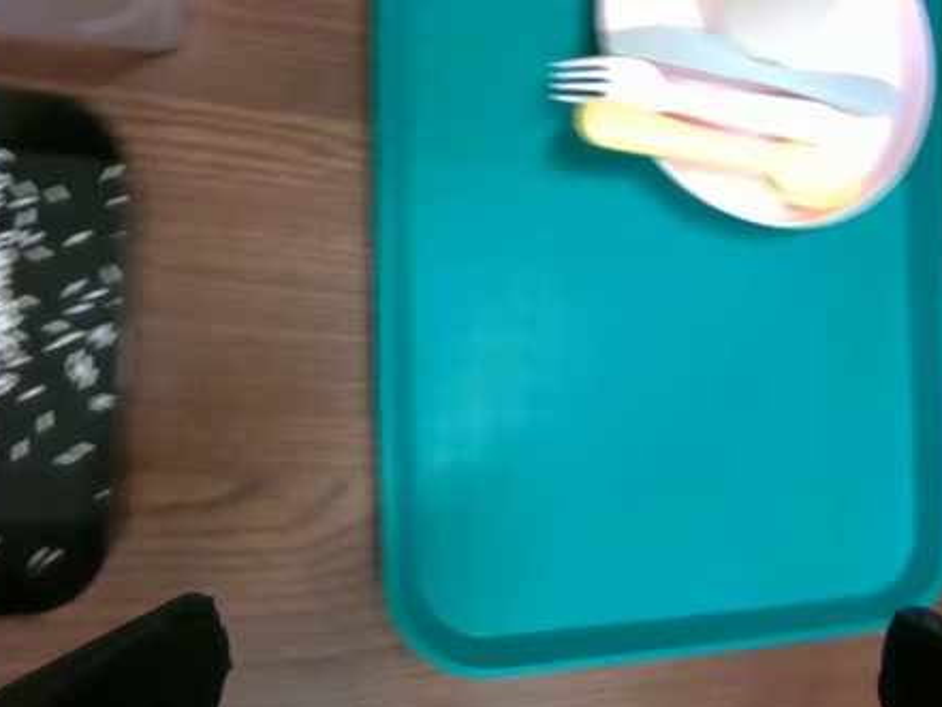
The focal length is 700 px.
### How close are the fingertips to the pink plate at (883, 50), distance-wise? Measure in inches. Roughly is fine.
16 inches.

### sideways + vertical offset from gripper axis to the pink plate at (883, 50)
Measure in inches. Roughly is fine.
7 inches to the right, 3 inches up.

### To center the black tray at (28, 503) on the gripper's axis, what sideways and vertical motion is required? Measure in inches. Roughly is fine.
8 inches to the left, 4 inches down.

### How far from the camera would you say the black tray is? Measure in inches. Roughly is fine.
11 inches.

